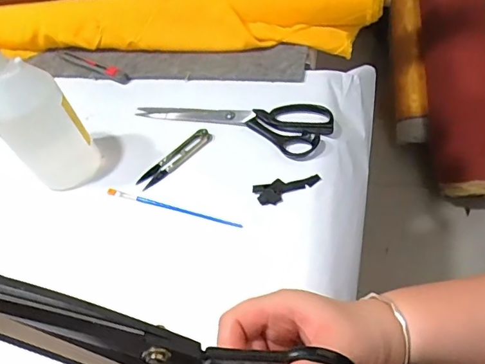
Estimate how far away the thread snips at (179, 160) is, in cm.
52.9
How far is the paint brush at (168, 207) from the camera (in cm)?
49.0
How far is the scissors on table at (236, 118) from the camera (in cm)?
54.7
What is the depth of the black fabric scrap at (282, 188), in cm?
48.8
